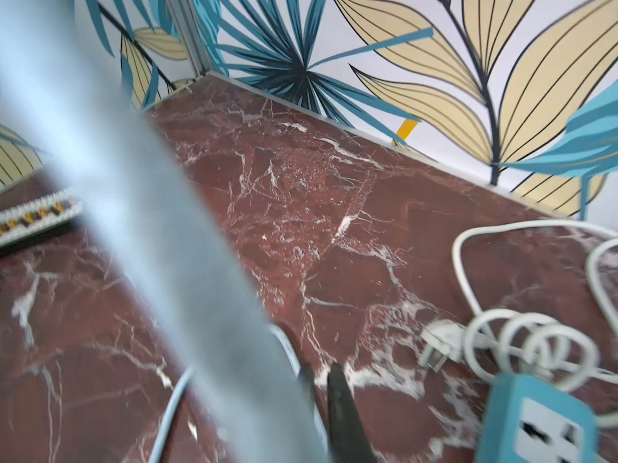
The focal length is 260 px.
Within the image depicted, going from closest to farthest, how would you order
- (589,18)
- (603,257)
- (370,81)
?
(589,18)
(603,257)
(370,81)

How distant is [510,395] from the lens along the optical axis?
18.0 centimetres

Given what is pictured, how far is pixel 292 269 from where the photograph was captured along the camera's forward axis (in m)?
0.306

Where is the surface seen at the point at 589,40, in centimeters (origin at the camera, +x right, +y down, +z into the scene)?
(27.3, -17.3, 23.8)

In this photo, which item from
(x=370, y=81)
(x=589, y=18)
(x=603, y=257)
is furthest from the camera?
(x=370, y=81)

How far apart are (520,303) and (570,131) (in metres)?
0.198

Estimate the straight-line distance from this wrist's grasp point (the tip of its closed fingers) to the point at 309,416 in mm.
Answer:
24

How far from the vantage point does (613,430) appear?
205mm

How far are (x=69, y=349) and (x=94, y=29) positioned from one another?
51.6 cm

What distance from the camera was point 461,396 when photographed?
226mm

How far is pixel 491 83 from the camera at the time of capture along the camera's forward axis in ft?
1.009

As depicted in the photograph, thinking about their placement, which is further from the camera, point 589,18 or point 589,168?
point 589,168

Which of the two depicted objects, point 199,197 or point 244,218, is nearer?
point 244,218

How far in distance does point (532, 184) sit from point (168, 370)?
0.489 m

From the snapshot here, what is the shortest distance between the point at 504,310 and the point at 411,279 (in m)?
0.092

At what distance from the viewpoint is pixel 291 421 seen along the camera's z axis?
68 millimetres

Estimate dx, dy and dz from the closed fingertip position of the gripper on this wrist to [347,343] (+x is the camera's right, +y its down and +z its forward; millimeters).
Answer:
(34, 54, 162)

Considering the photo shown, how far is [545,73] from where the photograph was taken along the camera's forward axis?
0.894ft

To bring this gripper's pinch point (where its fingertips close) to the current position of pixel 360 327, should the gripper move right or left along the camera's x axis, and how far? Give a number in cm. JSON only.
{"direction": "right", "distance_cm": 4.8}

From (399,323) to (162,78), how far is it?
683 millimetres

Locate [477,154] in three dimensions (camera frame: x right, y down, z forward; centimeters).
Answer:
(24.6, -10.5, 36.8)

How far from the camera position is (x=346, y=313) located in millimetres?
274

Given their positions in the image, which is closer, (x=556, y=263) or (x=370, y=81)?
(x=556, y=263)

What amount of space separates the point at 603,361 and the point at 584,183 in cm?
19.8

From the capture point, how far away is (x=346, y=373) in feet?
0.798

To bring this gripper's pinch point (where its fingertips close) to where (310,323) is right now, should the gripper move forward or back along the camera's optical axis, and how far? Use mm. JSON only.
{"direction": "forward", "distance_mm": 175}

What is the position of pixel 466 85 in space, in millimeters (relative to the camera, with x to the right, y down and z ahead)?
(204, -176, 325)
